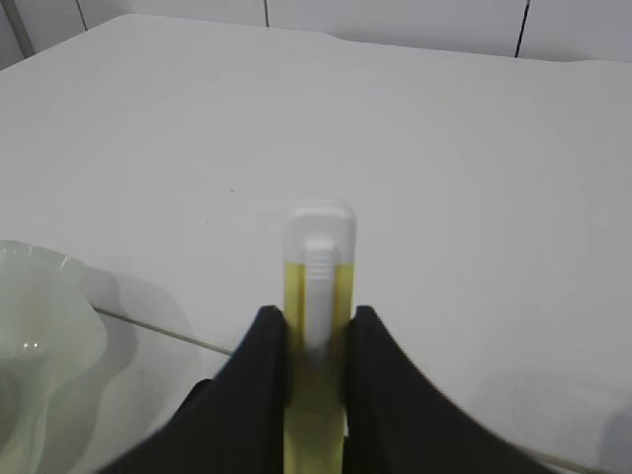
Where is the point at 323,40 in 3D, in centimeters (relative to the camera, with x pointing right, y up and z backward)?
(0.9, 28.0, -76.9)

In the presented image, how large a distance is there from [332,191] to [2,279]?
10.63 inches

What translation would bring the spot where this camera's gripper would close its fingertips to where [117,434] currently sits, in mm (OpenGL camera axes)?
(-114, -99, -159)

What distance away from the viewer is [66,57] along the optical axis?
76.2 cm

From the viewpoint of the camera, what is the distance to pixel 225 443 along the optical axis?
0.214ft

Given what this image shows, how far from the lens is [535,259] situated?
0.378m

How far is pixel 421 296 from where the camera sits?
1.158ft

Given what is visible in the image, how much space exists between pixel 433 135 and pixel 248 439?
49.7 cm

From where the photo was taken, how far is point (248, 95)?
0.630 meters

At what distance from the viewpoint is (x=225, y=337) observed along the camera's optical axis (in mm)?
332

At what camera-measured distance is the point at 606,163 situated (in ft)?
1.550

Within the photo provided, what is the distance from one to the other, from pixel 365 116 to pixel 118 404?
0.402 metres

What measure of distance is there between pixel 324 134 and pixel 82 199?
10.08 inches

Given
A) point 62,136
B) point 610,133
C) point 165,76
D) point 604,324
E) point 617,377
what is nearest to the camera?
point 617,377

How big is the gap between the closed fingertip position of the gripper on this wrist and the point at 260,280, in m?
0.256

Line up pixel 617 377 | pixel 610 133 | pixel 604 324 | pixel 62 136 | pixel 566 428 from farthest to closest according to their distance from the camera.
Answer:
1. pixel 62 136
2. pixel 610 133
3. pixel 604 324
4. pixel 617 377
5. pixel 566 428

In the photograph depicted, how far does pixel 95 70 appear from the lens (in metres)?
0.716

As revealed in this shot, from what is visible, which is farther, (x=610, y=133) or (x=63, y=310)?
(x=610, y=133)

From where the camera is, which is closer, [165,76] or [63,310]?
[63,310]

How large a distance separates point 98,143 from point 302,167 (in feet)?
0.783

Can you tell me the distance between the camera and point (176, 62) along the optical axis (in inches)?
28.54

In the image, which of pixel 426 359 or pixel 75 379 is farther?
pixel 426 359

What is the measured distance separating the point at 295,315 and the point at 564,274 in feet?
1.052

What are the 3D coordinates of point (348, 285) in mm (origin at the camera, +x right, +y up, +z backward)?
(7, -15, -107)

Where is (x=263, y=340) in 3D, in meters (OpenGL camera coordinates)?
(-0.011, -0.024, -0.097)

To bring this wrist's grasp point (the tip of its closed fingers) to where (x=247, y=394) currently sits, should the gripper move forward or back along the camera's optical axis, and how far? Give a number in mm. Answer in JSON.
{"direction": "back", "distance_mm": 42}

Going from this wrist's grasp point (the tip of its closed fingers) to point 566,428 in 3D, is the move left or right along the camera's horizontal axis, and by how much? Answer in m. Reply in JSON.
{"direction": "right", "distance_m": 0.140}
